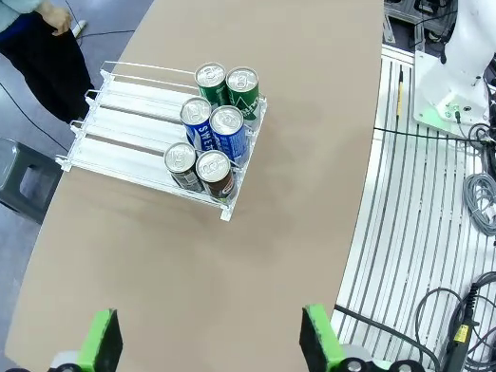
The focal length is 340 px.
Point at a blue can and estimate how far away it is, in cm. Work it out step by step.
Position in the image: (227, 119)
Endpoints: (216, 140), (244, 131)
Size in the image = √((244 − 216)² + (140 − 131)²) = 29 px
True size ≈ 4.5 cm
Depth = focal length × true size ÷ size in the image = 340 × 4.5 ÷ 29 = 52.8 cm
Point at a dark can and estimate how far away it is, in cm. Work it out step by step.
Position in the image: (213, 166)
Endpoints: (202, 183), (231, 169)
Size in the image = √((231 − 202)² + (183 − 169)²) = 32 px
True size ≈ 4.8 cm
Depth = focal length × true size ÷ size in the image = 340 × 4.8 ÷ 32 = 51.0 cm
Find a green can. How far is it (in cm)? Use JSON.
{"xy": [211, 74], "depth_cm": 53.2}
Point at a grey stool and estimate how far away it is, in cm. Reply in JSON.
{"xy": [6, 161], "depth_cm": 132.0}
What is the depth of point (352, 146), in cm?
61.2
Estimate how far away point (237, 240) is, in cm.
59.9
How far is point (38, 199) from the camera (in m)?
1.654
